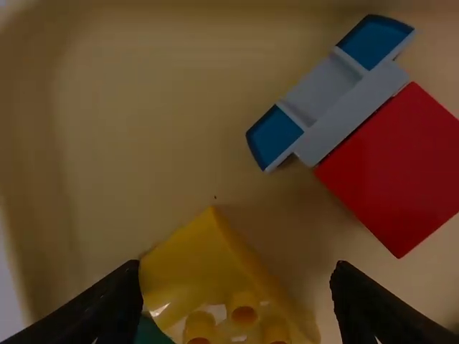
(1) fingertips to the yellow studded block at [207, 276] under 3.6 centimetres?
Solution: yes
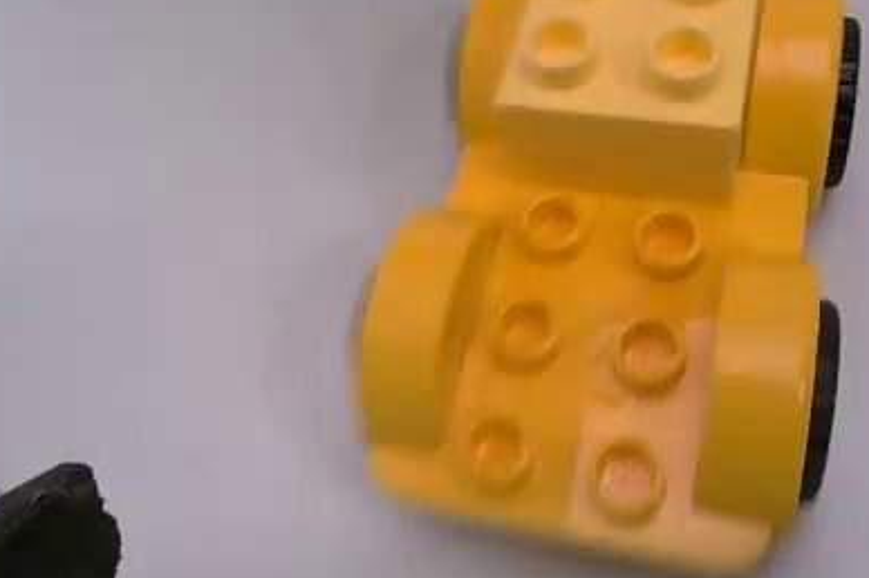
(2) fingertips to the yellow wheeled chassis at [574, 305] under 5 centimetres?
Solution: yes
